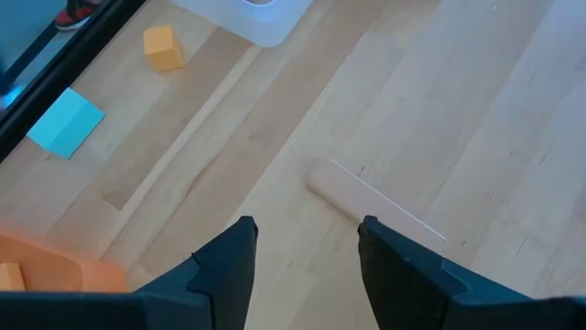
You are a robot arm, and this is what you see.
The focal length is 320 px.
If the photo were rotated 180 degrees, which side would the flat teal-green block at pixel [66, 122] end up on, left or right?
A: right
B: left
A

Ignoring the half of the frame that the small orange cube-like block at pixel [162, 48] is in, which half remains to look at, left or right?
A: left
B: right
B

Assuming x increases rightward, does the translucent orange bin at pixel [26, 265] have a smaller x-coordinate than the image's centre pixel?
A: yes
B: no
A

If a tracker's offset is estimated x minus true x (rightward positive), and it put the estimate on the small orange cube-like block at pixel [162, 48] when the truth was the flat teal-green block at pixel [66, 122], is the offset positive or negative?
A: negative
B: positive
B

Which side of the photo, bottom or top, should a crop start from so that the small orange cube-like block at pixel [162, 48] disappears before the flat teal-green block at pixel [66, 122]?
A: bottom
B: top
B

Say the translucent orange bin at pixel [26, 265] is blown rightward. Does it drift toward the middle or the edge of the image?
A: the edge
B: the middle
B

